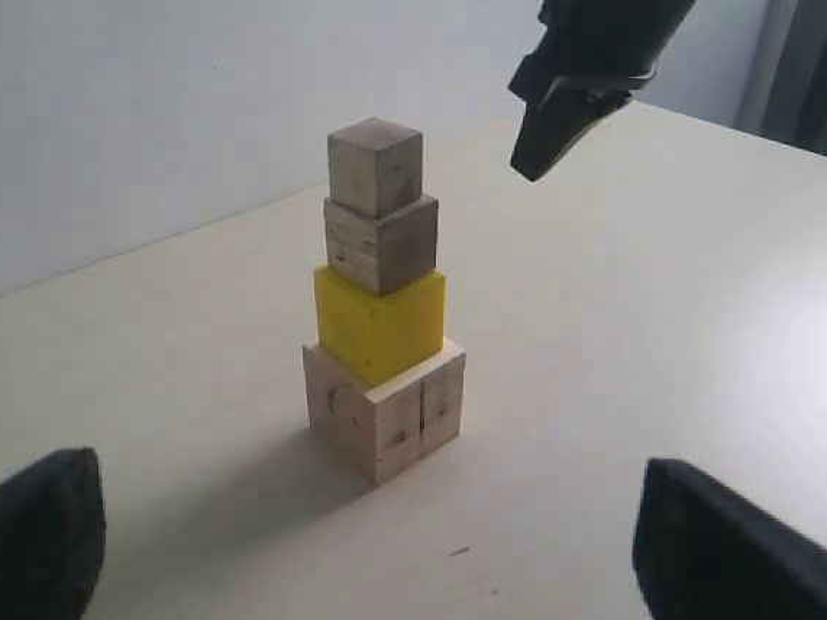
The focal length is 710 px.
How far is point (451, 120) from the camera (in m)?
0.95
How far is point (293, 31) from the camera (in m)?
0.74
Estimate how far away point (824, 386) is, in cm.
54.7
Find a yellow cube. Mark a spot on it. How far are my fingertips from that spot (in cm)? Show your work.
Where the fingertips would meet: at (380, 505), depth ≈ 12.0 cm
Yellow cube: at (384, 333), depth ≈ 42.7 cm
Forward = object depth - fingertip depth = 42.7 - 12.0 = 30.7 cm
Right of the fingertips ≈ 0.7 cm
Down from the fingertips ≈ -2.1 cm
Total distance = √(forward² + right² + down²) = √(30.7² + 0.7² + (-2.1)²) = 30.8 cm
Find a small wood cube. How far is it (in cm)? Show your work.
Position in the image: (375, 155)
Opposite edges: (329, 168), (422, 168)
Apparent span = 422 - 329 = 93 px
Real span ≈ 5.3 cm
Depth = focal length · real span / apparent span = 710 · 5.3 / 93 = 40.5 cm
